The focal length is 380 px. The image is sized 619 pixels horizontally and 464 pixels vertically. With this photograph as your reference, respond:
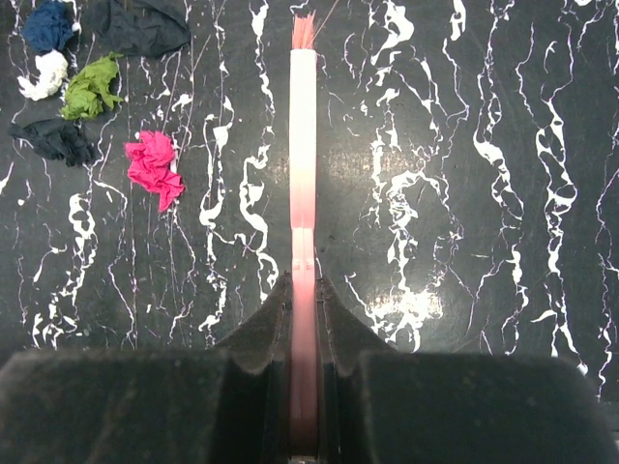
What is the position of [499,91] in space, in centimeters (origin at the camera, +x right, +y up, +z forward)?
(16.9, 12.9, 33.5)

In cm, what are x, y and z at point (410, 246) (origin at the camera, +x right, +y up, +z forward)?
(9.2, -1.0, 34.9)

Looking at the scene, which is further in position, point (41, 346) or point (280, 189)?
point (41, 346)

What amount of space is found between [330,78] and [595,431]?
35.1 cm

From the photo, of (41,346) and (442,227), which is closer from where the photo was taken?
(442,227)

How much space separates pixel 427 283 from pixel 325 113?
0.597 feet

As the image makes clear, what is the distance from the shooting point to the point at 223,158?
354mm

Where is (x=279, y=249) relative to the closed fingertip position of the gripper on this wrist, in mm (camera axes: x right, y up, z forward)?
(-28, 7, 207)

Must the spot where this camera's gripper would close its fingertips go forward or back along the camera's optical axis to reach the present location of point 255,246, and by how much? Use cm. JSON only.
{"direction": "forward", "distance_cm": 20.8}

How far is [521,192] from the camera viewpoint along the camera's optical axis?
340mm

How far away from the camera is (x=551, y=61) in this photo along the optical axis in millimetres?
331

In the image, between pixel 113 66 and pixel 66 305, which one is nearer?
pixel 113 66

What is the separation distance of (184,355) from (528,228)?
0.37 m

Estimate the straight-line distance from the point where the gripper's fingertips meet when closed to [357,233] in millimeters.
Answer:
208

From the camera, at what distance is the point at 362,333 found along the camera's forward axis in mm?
92

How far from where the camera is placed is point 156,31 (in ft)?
1.10

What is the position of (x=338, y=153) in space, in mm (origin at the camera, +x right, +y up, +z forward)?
(26, 76, 347)

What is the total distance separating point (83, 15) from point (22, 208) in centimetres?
19.3

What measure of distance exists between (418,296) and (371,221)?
0.267 ft

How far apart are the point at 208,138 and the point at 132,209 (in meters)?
0.10

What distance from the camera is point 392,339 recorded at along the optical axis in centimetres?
35.5

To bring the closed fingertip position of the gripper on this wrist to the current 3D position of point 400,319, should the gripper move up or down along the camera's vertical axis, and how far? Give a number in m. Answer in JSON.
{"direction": "down", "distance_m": 0.058}

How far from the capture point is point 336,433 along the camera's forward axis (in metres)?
0.06

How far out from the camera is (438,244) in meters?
0.35

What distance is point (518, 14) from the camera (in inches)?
13.01
